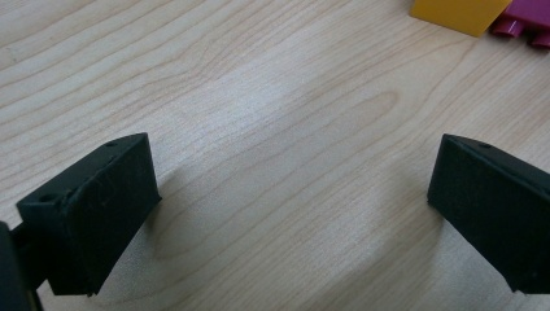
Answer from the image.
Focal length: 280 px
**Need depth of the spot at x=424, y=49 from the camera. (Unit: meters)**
0.120 meters.

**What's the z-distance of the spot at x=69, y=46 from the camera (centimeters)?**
11.8 centimeters.

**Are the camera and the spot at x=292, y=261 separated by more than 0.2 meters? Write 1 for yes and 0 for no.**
0

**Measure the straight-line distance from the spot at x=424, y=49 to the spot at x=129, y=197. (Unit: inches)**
4.9 inches.

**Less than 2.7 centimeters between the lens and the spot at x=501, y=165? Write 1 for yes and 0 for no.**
0

